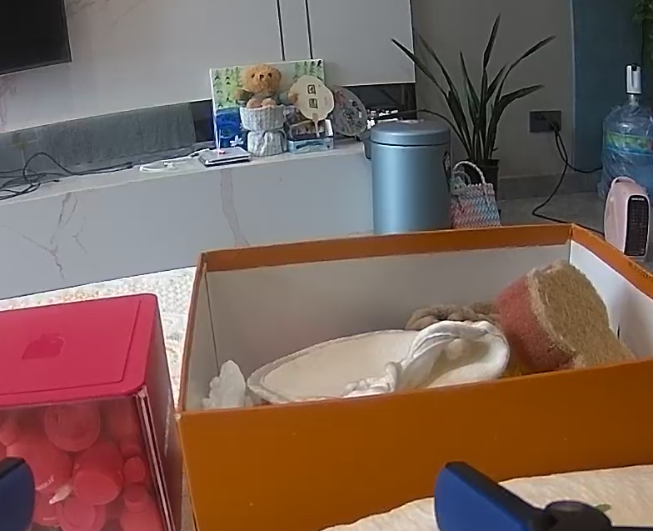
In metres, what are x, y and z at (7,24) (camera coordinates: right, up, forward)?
(-0.926, 0.747, 1.601)

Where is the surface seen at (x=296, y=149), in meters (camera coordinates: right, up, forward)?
(-0.091, 0.365, 1.951)

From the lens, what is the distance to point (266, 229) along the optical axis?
75.25 inches

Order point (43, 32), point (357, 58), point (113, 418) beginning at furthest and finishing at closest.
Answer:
point (357, 58)
point (43, 32)
point (113, 418)

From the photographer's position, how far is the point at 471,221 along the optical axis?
1.959 meters

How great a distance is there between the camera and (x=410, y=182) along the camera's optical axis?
1.778m

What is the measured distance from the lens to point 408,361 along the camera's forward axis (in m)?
0.315

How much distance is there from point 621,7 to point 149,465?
2696mm

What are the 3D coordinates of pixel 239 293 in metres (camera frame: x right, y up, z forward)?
(-0.061, -0.019, 0.434)

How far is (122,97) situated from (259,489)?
6.101ft

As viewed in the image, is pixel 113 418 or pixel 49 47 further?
pixel 49 47

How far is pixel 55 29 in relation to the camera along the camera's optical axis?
165.7 cm

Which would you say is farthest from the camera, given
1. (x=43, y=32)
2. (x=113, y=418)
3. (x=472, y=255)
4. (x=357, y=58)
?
(x=357, y=58)

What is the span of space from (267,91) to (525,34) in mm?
1064

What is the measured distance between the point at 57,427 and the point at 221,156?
171.9 centimetres

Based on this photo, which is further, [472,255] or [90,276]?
[90,276]

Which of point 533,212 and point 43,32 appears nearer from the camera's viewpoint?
point 43,32

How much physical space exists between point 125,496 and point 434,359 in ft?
0.562

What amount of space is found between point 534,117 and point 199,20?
1.340m

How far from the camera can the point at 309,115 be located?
1.991 m

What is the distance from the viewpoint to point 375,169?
184.0cm

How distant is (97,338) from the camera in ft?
0.987

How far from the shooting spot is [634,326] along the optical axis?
0.377m
